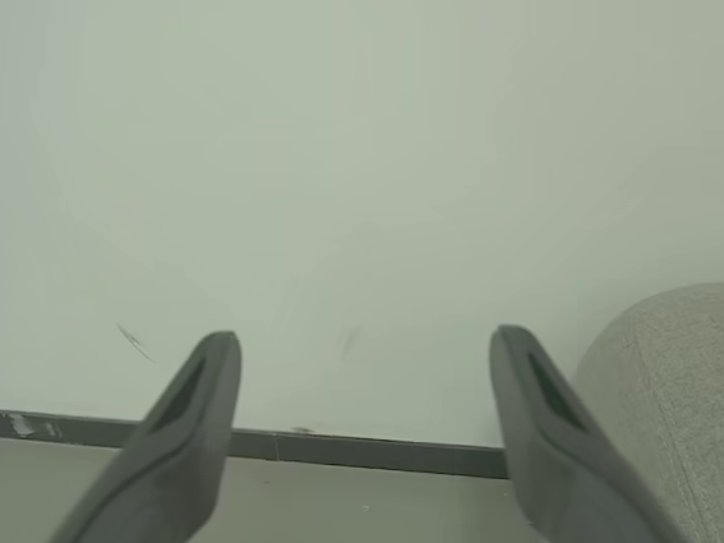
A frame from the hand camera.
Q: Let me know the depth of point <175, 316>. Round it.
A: Roughly 0.68 m.
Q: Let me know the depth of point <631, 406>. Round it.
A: Roughly 0.37 m.
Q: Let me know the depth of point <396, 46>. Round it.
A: Roughly 0.51 m.
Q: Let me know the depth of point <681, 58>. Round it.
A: Roughly 0.48 m.
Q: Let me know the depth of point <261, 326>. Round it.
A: Roughly 0.67 m.
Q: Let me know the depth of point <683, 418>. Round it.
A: Roughly 0.34 m.
